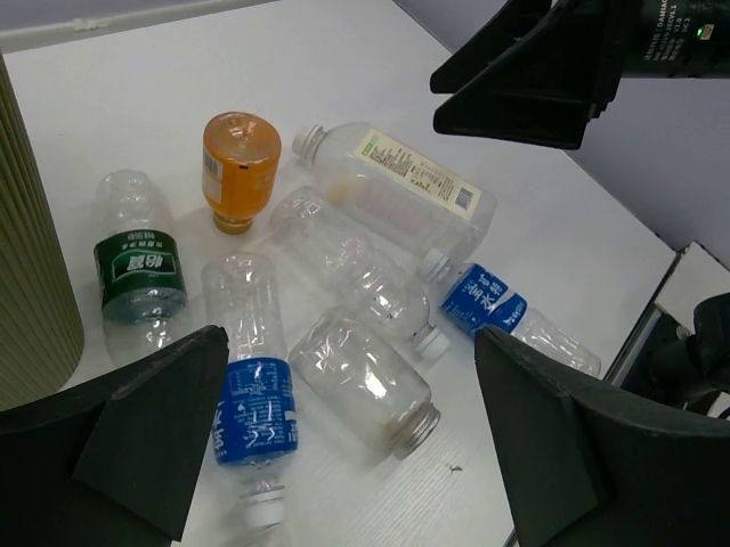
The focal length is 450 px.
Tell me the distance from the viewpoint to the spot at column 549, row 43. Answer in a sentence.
The camera is 22.1 cm from the spot at column 549, row 43.
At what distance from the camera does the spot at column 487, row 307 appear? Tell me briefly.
Roughly 44.5 cm.
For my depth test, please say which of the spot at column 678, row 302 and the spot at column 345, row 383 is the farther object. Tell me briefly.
The spot at column 678, row 302.
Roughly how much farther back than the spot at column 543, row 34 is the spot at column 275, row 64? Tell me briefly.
by 38.7 cm
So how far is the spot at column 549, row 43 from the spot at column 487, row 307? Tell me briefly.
Just about 26.9 cm.
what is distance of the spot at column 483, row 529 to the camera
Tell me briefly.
Around 39.3 cm.
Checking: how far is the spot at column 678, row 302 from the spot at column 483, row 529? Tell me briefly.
Somewhere around 45.8 cm.
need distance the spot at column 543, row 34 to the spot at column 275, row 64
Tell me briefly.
Roughly 47.5 cm in a straight line.
